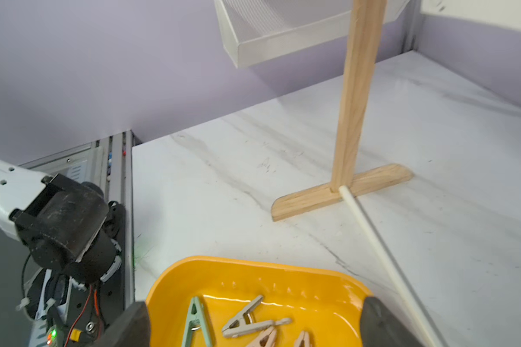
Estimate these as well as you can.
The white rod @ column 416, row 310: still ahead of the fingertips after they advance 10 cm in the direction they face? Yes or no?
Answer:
yes
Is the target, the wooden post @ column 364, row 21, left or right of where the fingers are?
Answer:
right
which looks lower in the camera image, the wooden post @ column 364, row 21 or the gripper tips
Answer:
the gripper tips
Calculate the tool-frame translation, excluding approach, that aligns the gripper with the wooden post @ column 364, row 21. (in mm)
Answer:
101 mm to the right; 67 mm up
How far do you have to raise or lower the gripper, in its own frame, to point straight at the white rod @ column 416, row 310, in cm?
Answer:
20.5 cm down
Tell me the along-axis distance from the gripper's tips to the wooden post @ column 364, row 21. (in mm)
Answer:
224 mm
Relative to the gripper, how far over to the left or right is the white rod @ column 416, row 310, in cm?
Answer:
18.1 cm to the right
